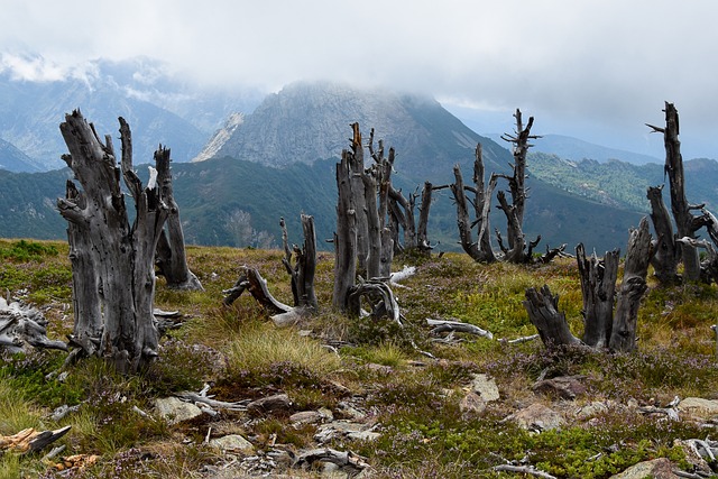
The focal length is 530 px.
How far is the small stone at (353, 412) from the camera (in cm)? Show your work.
Edge pixels: (338, 404), (364, 419)
Actual span: about 40.1 cm
Apparent span = sqrt((364 - 338)^2 + (419 - 404)^2) = 30 px
Depth = focal length * actual span / apparent span = 530 * 40.1 / 30 = 708.4 cm
